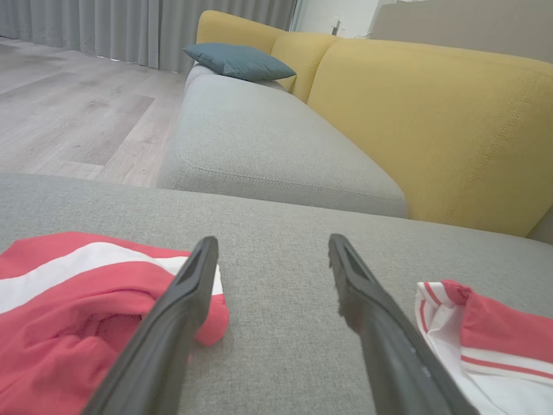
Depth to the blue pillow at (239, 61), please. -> Roughly 1483 mm.
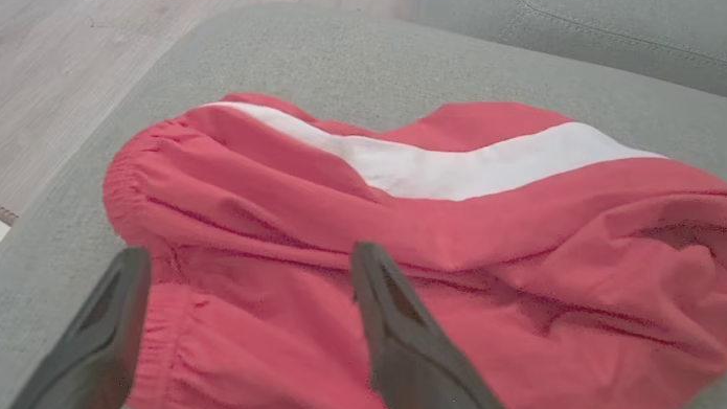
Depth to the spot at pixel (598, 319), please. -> Roughly 196 mm.
